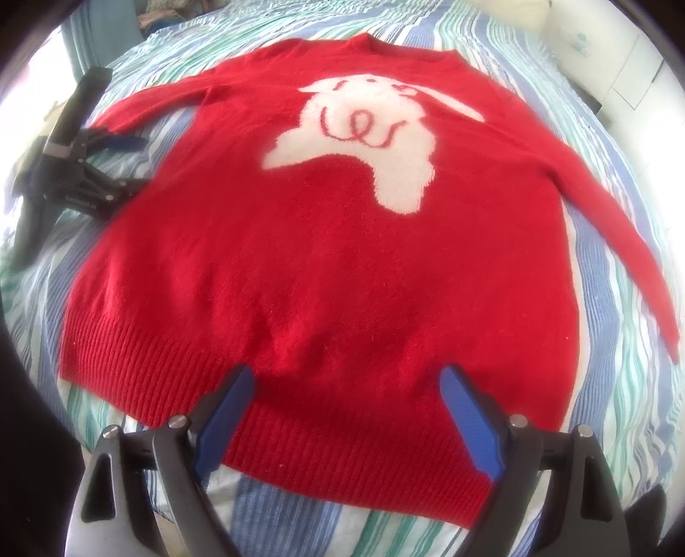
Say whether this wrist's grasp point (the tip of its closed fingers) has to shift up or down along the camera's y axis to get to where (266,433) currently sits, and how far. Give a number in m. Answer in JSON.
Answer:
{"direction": "down", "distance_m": 0.028}

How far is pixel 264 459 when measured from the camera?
0.101 metres

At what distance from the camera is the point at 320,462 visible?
10.3cm

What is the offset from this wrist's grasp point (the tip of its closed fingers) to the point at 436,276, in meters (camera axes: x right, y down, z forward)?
(0.046, -0.046, 0.003)

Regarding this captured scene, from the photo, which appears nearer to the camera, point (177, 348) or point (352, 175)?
point (177, 348)

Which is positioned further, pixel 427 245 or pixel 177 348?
pixel 427 245

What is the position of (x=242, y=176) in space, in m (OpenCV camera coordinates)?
(-0.068, -0.077, 0.152)

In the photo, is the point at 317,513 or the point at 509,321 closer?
the point at 317,513

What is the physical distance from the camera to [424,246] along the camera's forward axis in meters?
0.138

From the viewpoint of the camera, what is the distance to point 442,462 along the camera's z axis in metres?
0.106

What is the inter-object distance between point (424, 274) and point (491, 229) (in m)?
0.062

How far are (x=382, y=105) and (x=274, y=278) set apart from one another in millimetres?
189

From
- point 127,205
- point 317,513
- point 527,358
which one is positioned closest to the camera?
point 317,513

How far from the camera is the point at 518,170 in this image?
17.2 cm

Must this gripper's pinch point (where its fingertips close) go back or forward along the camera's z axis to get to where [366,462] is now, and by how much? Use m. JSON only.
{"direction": "back", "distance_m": 0.024}

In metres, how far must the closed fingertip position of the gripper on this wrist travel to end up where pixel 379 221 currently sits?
0.079

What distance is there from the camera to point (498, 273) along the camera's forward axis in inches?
5.36

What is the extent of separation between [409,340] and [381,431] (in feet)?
0.148

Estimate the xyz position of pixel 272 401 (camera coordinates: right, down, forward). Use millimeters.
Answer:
(-34, 49, 111)

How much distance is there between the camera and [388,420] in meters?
0.111

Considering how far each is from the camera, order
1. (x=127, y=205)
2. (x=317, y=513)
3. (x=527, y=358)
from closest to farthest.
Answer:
(x=317, y=513), (x=527, y=358), (x=127, y=205)

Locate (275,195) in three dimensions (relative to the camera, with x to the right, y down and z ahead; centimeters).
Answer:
(-4.2, -5.9, 14.6)

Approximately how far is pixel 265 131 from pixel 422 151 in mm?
122

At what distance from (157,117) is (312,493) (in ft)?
1.216

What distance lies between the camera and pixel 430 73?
23.1 centimetres

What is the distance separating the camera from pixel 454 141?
17.9 centimetres

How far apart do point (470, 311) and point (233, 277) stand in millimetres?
124
